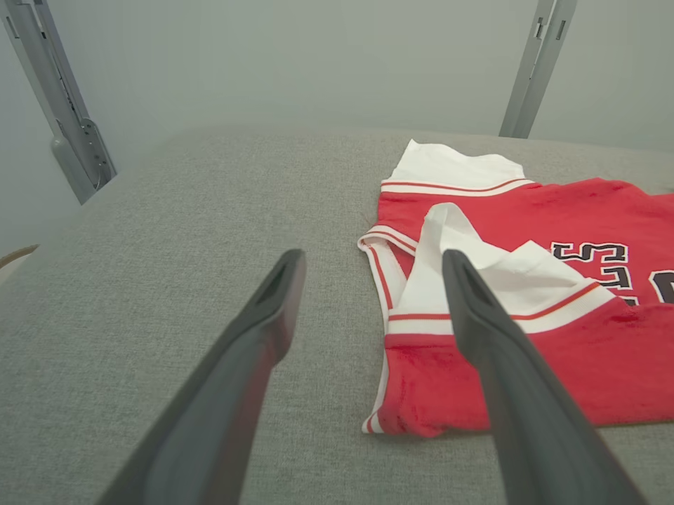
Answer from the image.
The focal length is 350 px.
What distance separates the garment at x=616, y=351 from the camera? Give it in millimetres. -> It's roughly 202 millimetres from the lens.
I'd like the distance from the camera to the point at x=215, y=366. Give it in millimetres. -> That's 70 millimetres.
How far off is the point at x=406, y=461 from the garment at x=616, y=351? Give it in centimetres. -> It comes to 15.0 centimetres.
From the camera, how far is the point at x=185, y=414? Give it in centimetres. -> The camera is 6.2 centimetres from the point at x=185, y=414.
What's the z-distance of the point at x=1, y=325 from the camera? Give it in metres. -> 0.239 metres or so.
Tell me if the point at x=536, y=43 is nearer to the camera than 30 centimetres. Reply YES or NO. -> NO
